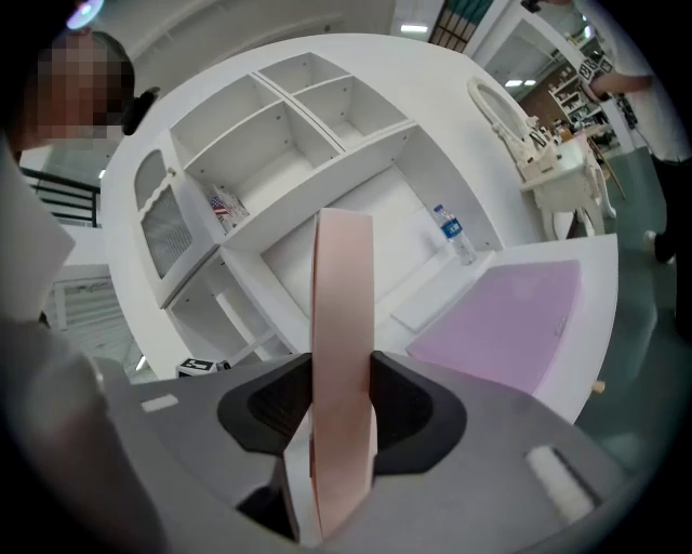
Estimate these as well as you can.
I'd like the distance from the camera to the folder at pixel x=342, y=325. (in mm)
105
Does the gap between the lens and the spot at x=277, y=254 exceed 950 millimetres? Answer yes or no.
no
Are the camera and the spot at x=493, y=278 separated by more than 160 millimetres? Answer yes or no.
yes
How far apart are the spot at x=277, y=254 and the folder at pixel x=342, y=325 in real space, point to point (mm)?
604
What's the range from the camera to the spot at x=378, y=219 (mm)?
654
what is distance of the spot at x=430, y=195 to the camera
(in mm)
581
